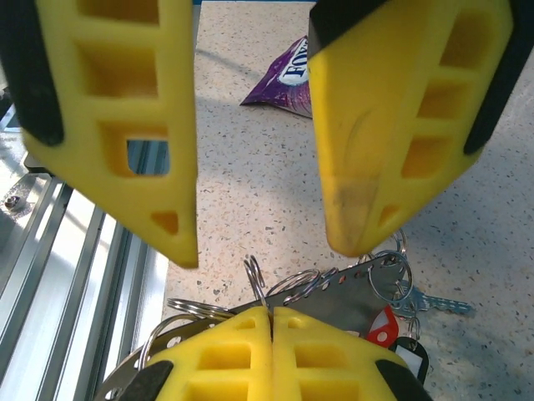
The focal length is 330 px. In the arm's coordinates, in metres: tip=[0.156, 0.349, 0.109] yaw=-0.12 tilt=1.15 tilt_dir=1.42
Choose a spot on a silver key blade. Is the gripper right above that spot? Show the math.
Silver key blade: at (438, 305)
Where the gripper would land: (261, 391)
Gap right in the image ≈ 0.110 m
Gap up in the image ≈ 0.048 m
Image right, in the arm's axes = (cos(yaw), sin(yaw)) = (cos(-0.12), sin(-0.12)) = (0.993, -0.120)
Image up, in the arm's axes = (-sin(yaw), cos(yaw)) = (0.120, 0.993)
Move = gap right × image right + gap up × image up = 0.110 × (0.993, -0.120) + 0.048 × (0.120, 0.993) = (0.115, 0.034) m
New position = tip + move = (0.156, 0.349) + (0.115, 0.034) = (0.271, 0.383) m
Length of the move = √(0.115² + 0.034²) = 0.120 m
Lined up (within 0.02 m)? 0.120 ≥ 0.02, so no
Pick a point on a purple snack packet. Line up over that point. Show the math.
Purple snack packet: at (288, 79)
Where the gripper would land: (261, 391)
Gap right in the image ≈ 0.022 m
Gap up in the image ≈ 0.254 m
Image right, in the arm's axes = (cos(yaw), sin(yaw)) = (cos(-0.12), sin(-0.12)) = (0.993, -0.120)
Image up, in the arm's axes = (-sin(yaw), cos(yaw)) = (0.120, 0.993)
Move = gap right × image right + gap up × image up = 0.022 × (0.993, -0.120) + 0.254 × (0.120, 0.993) = (0.052, 0.250) m
New position = tip + move = (0.156, 0.349) + (0.052, 0.250) = (0.208, 0.599) m
Length of the move = √(0.052² + 0.250²) = 0.255 m
Lined up before moving (within 0.02 m)? 0.255 ≥ 0.02, so no
